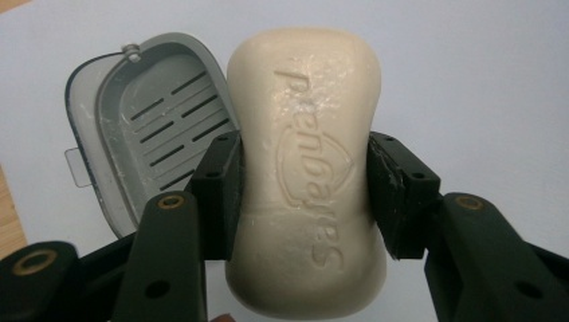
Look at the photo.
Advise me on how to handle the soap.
Grip it firmly but gently around its narrower middle, since soap can be slippery and its surface can be dented.
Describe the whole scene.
A black two-fingered gripper is holding a cream-coloured bar of soap with raised lettering. Behind it, an open grey container with a slotted base and a clear part rests on a white surface. A bit of a wood-coloured surface shows at the left edge.
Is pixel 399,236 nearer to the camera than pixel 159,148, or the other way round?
The closer one is pixel 399,236.
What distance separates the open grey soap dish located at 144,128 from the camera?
It's roughly 17.6 cm from the lens.
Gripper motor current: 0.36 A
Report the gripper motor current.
The gripper motor current is 0.36 A.
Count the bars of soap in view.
There is one bar of soap.
